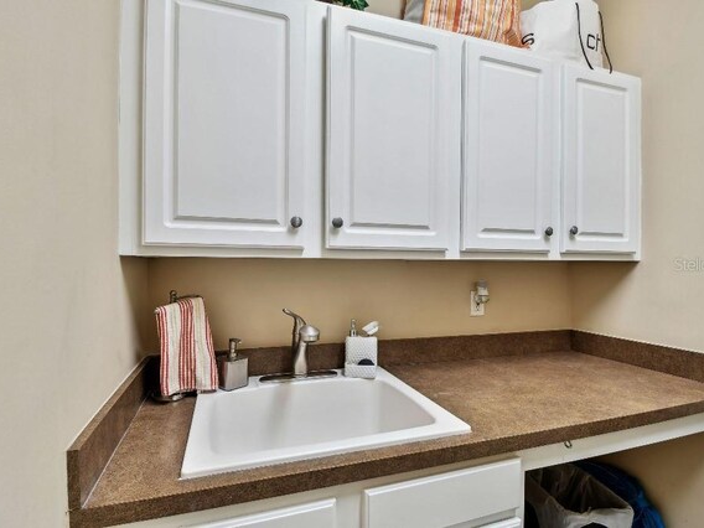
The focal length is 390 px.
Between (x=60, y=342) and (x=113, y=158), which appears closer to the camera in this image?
(x=60, y=342)

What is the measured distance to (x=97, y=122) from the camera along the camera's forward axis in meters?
0.81

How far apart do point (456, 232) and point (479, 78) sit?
1.68 ft

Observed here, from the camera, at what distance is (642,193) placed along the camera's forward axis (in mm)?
1581

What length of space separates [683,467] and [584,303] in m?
0.70

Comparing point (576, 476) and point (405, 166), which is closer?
point (405, 166)

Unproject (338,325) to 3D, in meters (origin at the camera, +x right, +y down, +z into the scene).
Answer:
(-0.05, 0.23, 1.50)

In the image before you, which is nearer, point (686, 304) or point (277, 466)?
point (277, 466)

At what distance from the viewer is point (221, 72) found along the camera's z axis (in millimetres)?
1032

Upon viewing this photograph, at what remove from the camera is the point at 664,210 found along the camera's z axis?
1.50 meters

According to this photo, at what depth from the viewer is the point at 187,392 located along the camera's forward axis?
1180 millimetres

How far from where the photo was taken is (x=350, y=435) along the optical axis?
1293 millimetres

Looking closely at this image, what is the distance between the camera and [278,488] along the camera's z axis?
76 cm

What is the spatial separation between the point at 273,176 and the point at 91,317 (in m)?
0.56

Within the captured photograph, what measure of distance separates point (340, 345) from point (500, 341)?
75 cm

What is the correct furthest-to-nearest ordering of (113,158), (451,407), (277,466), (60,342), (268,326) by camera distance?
(268,326)
(451,407)
(113,158)
(277,466)
(60,342)

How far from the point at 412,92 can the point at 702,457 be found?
1618 millimetres

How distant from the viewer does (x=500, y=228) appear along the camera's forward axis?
4.40ft

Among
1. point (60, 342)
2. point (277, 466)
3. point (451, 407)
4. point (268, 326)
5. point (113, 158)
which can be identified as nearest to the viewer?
point (60, 342)

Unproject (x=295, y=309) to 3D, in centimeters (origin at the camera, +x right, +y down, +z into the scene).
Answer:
(-21, 17, 145)

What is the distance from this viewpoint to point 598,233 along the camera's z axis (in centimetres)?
151

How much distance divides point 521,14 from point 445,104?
26.0 inches

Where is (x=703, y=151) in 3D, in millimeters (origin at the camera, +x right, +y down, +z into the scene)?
(1226, -391, 1377)
